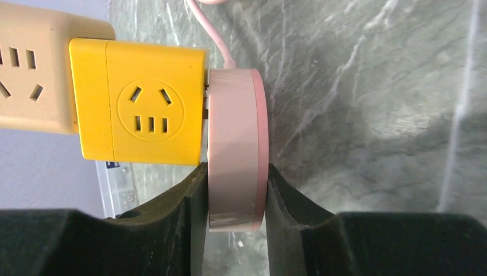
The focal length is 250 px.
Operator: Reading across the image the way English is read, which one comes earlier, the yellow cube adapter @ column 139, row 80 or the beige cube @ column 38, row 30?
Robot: the beige cube
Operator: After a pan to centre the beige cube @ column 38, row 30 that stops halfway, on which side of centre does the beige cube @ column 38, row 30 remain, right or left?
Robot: left
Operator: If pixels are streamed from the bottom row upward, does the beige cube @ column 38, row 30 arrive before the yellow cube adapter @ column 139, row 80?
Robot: no
